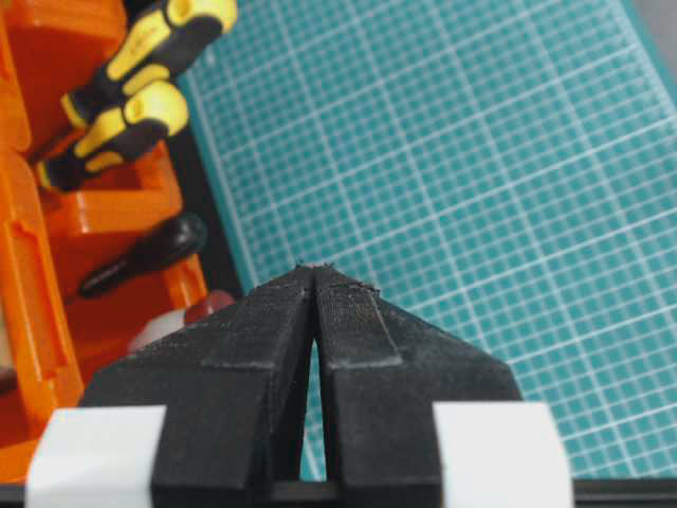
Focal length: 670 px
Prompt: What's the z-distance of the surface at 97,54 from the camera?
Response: 350 mm.

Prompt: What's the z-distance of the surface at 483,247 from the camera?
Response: 418 mm.

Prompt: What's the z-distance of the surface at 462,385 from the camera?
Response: 71 mm.

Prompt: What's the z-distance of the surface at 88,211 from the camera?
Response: 287 mm.

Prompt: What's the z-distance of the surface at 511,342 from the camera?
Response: 404 mm.

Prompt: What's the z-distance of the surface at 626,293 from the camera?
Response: 386 mm.

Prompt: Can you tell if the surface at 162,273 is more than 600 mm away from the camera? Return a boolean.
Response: False

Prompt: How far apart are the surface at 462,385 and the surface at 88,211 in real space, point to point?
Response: 247 mm.

